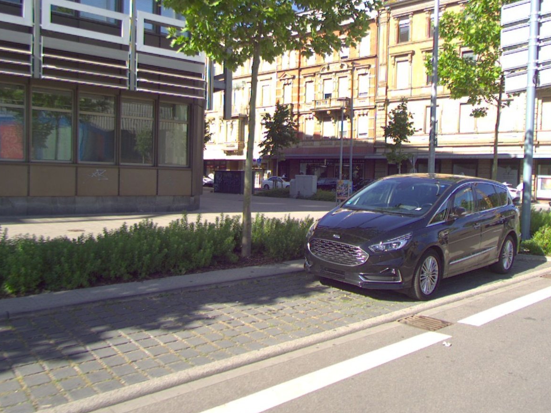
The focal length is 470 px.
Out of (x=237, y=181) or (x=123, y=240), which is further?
(x=237, y=181)

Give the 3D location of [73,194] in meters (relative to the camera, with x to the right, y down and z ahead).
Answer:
(-5.87, -0.33, 13.59)

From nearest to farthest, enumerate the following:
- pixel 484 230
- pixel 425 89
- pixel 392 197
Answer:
pixel 484 230 → pixel 392 197 → pixel 425 89

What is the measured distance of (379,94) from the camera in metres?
41.8

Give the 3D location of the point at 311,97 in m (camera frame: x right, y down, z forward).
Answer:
(3.58, -10.58, 47.22)

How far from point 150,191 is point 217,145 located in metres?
41.9

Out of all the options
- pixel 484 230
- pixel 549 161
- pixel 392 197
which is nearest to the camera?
pixel 484 230

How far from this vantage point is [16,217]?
12213 mm

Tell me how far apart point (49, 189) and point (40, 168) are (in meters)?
0.63

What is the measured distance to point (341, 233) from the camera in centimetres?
633

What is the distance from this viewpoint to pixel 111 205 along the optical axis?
14.3 meters

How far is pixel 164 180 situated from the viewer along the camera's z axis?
1523 cm

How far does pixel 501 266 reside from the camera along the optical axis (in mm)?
8256

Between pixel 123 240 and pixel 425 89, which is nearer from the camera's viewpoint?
pixel 123 240

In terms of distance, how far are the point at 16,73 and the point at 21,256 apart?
7711 mm

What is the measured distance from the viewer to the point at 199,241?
7.25m

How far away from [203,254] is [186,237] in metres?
0.48

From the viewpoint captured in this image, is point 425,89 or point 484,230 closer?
point 484,230

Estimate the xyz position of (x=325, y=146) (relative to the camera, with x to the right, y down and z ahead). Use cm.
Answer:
(485, -562, 4579)

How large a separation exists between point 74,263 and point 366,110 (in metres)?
39.8

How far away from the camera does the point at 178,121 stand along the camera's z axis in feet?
51.6

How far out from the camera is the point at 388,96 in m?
41.2

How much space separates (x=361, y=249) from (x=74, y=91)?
1072cm
